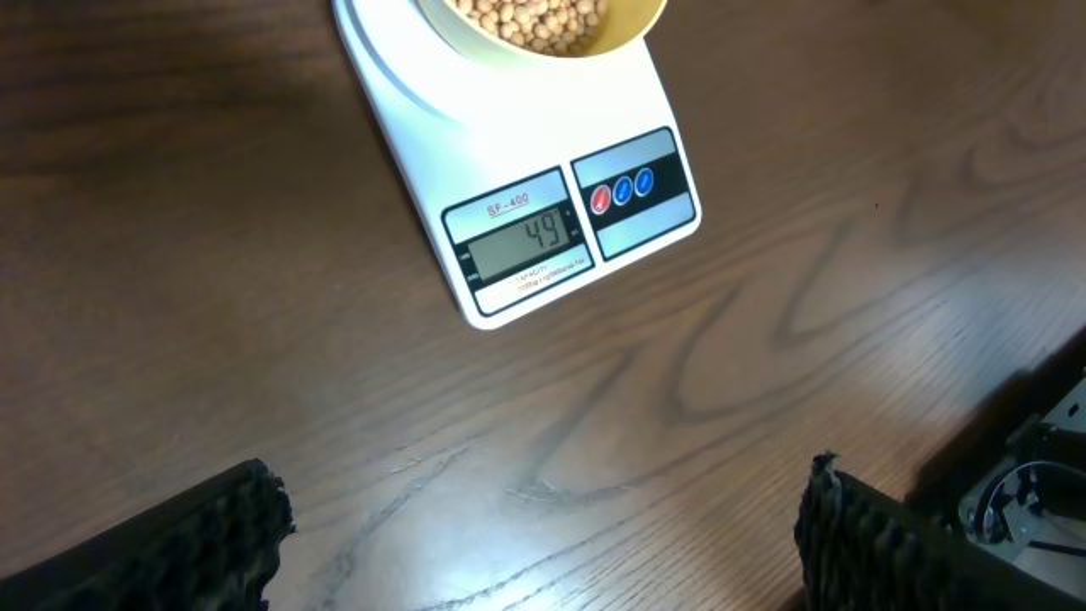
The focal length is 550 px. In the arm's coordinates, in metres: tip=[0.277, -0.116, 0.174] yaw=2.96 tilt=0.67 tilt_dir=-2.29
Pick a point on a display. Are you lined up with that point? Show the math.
Display: pixel (533, 236)
Where the gripper would land, going straight down: (401, 411)
Gap right in the picture: about 0.057 m
Gap up in the picture: about 0.087 m
Picture right, in the arm's axes = (cos(yaw), sin(yaw)) = (cos(2.96), sin(2.96)) = (-0.984, 0.181)
Picture up, in the arm's axes = (-sin(yaw), cos(yaw)) = (-0.181, -0.984)
Move = gap right * picture right + gap up * picture up = 0.057 * (-0.984, 0.181) + 0.087 * (-0.181, -0.984) = (-0.072, -0.075) m
Goal = tip + move = (0.277, -0.116) + (-0.072, -0.075) = (0.205, -0.191) m
Distance to move = sqrt((-0.072)^2 + (-0.075)^2) = 0.104 m
Lined up (within 0.02 m)? 0.104 >= 0.02, so no
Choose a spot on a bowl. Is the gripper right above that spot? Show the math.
Bowl: pixel (496, 51)
Where the gripper would land, going straight down: (401, 411)
Gap right in the picture: about 0.019 m
Gap up in the picture: about 0.144 m
Picture right, in the arm's axes = (cos(yaw), sin(yaw)) = (cos(2.96), sin(2.96)) = (-0.984, 0.181)
Picture up, in the arm's axes = (-sin(yaw), cos(yaw)) = (-0.181, -0.984)
Move = gap right * picture right + gap up * picture up = 0.019 * (-0.984, 0.181) + 0.144 * (-0.181, -0.984) = (-0.045, -0.138) m
Goal = tip + move = (0.277, -0.116) + (-0.045, -0.138) = (0.232, -0.254) m
Distance to move = sqrt((-0.045)^2 + (-0.138)^2) = 0.145 m
Lined up (within 0.02 m)? 0.145 >= 0.02, so no
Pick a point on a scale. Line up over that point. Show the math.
Scale: pixel (540, 155)
Where the gripper would land, going straight down: (401, 411)
Gap right in the picture: about 0.058 m
Gap up in the picture: about 0.127 m
Picture right, in the arm's axes = (cos(yaw), sin(yaw)) = (cos(2.96), sin(2.96)) = (-0.984, 0.181)
Picture up, in the arm's axes = (-sin(yaw), cos(yaw)) = (-0.181, -0.984)
Move = gap right * picture right + gap up * picture up = 0.058 * (-0.984, 0.181) + 0.127 * (-0.181, -0.984) = (-0.080, -0.114) m
Goal = tip + move = (0.277, -0.116) + (-0.080, -0.114) = (0.197, -0.230) m
Distance to move = sqrt((-0.080)^2 + (-0.114)^2) = 0.139 m
Lined up already (within 0.02 m)? 0.139 >= 0.02, so no
